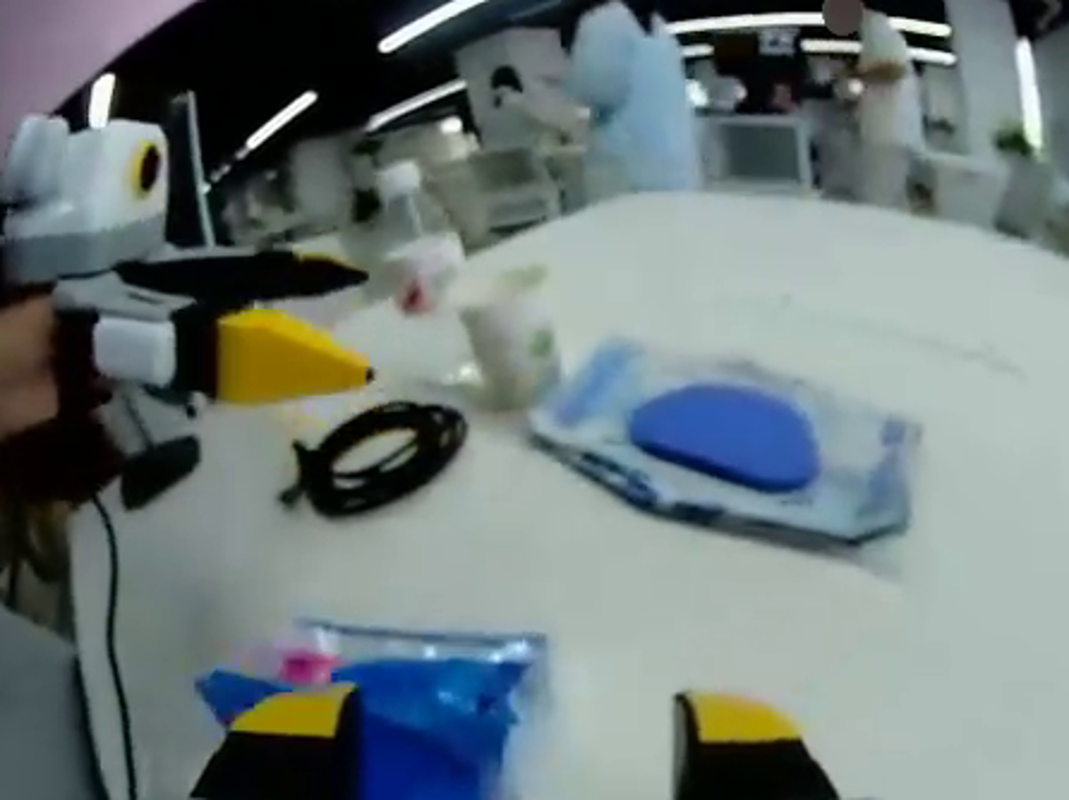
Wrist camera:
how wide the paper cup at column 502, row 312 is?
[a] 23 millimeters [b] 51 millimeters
b

